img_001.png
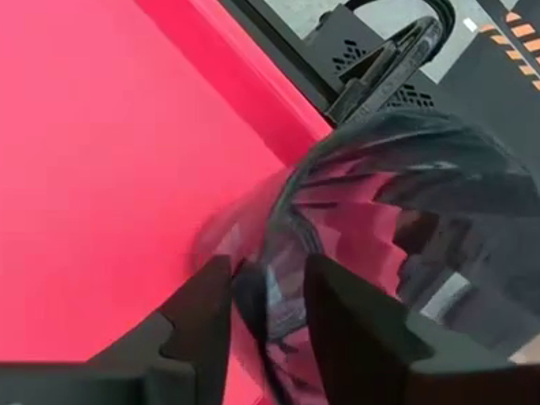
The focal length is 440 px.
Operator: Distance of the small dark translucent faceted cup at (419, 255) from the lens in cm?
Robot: 13.7
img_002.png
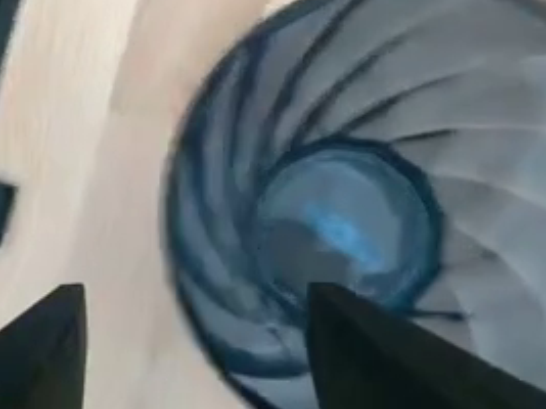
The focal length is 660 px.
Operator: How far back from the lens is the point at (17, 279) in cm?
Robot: 23.6
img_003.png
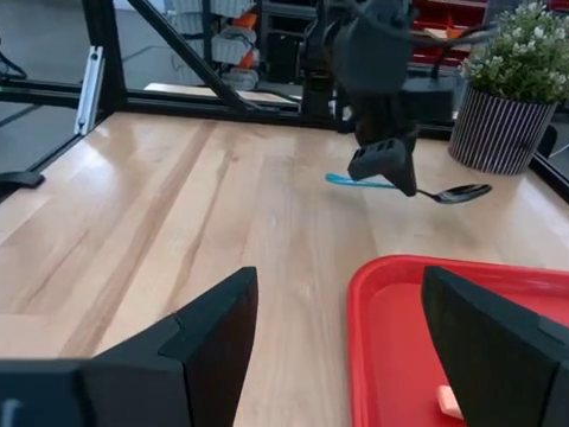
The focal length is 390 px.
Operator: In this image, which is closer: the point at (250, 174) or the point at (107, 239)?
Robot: point at (107, 239)
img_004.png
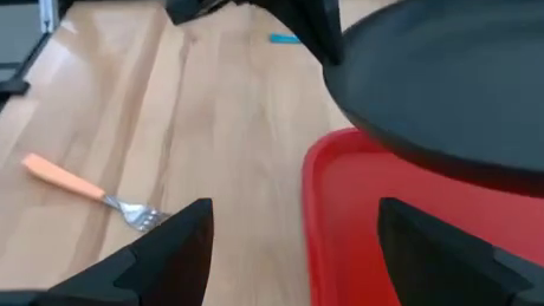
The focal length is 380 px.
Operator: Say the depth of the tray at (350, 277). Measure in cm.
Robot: 31.6
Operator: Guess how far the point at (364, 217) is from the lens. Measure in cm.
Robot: 35.4
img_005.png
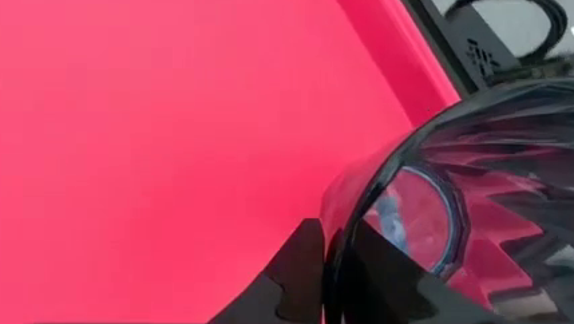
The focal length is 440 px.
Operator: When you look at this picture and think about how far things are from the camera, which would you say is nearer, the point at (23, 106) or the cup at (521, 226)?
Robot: cup at (521, 226)
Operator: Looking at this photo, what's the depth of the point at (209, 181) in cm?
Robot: 22.1
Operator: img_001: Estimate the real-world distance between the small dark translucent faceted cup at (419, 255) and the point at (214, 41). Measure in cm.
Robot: 11.9
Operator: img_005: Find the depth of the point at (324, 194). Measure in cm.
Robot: 23.6
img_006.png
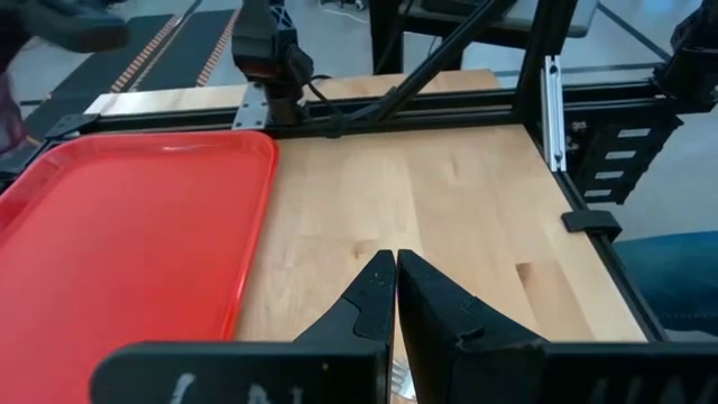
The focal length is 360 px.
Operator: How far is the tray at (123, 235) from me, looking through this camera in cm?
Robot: 44.3
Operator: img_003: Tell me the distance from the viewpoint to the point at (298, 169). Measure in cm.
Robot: 52.2
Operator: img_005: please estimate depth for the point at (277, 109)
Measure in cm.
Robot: 23.0
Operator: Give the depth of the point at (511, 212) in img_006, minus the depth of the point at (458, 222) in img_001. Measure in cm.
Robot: 29.9
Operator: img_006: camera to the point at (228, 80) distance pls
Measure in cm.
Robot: 233.9
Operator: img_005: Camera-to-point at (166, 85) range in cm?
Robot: 21.6
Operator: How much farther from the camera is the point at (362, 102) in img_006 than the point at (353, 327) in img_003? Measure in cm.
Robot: 30.7
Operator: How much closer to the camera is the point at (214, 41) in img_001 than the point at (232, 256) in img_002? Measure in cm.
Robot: 5.0
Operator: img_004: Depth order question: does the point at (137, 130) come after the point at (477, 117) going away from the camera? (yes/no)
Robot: Yes.
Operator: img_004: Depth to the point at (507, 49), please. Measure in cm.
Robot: 23.4
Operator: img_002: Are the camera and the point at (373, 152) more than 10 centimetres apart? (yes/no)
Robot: Yes.
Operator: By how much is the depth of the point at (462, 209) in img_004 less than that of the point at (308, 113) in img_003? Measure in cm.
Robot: 28.7
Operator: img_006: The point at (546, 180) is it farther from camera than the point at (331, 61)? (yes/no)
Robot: No.
